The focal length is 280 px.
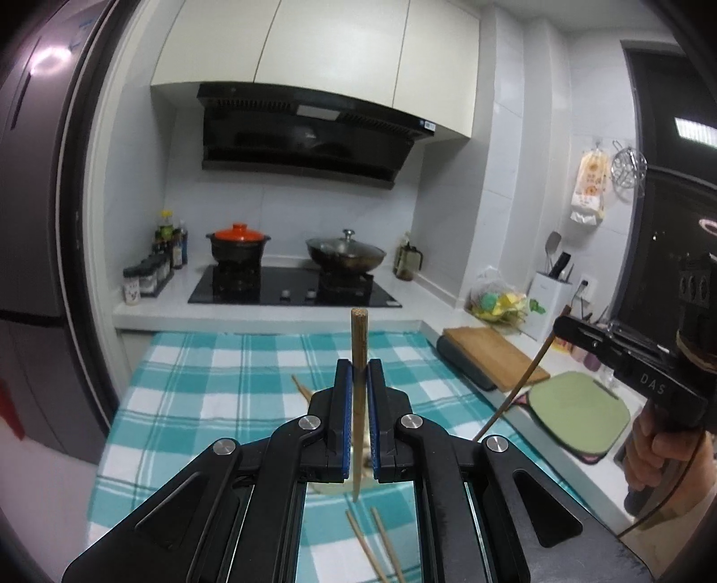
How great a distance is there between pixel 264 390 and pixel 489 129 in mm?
1172

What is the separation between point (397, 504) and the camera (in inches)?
13.84

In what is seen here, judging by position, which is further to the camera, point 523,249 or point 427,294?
point 427,294

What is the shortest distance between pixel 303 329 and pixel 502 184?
3.103ft

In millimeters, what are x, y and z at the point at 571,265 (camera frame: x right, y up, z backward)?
(819, 121, -819)

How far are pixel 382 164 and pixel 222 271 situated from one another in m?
0.809

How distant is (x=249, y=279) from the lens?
0.955 metres

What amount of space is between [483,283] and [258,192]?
105.0 cm

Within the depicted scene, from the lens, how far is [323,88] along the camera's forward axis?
28.62 inches

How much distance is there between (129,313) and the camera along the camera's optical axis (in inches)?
24.13

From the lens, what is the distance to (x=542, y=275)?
2.889 ft

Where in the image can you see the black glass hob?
(291,287)

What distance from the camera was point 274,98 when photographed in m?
0.708

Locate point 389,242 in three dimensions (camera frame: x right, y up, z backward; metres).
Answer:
(0.176, 0.286, -1.440)

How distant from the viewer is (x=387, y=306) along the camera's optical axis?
3.286 feet

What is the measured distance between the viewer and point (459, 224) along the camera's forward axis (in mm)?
1082

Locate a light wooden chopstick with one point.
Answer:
(360, 341)

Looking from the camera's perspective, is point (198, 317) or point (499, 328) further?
point (499, 328)

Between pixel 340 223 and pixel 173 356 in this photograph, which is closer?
pixel 173 356
